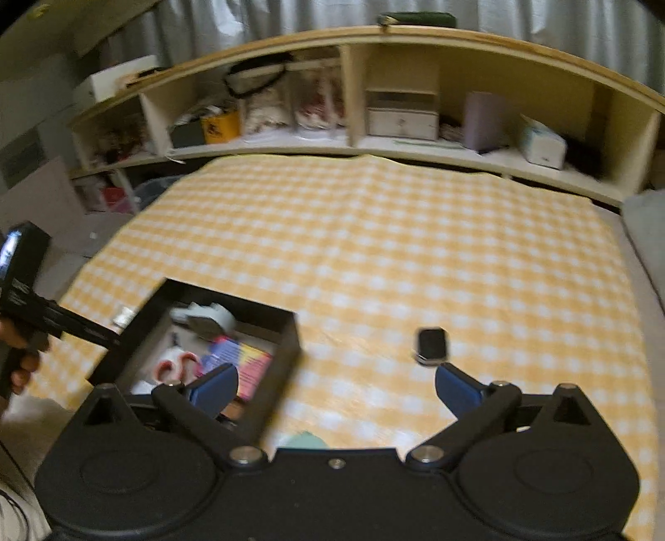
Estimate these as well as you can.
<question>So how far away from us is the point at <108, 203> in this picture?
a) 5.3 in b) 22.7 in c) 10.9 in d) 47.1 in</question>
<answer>d</answer>
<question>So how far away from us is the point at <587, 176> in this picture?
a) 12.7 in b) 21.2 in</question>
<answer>b</answer>
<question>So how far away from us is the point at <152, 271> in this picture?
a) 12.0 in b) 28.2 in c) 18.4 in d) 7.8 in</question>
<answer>c</answer>
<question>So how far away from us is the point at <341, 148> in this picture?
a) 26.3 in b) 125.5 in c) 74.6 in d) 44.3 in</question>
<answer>a</answer>
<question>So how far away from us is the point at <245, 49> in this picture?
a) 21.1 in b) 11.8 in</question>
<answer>a</answer>
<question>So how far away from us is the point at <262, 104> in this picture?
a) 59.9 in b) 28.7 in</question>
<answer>b</answer>
